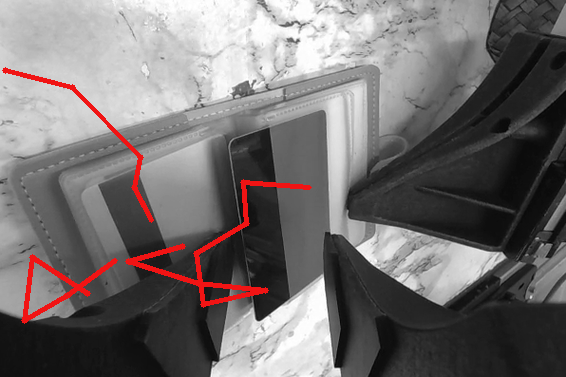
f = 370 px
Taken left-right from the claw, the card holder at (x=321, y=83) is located 2.0 centimeters right.
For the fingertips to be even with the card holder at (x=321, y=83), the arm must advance 6.9 centimeters.
